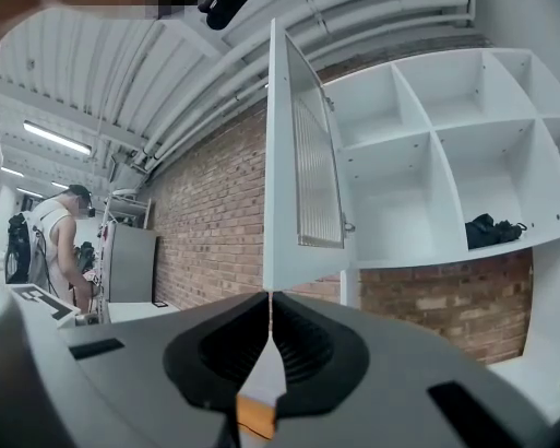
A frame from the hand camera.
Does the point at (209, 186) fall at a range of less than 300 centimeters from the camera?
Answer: Yes.
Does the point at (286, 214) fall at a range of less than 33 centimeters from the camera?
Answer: Yes.
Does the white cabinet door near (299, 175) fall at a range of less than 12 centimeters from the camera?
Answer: No.
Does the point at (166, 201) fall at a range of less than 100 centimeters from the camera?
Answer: No.
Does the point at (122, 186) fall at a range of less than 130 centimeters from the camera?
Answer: No.
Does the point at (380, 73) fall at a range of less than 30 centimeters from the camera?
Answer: No.
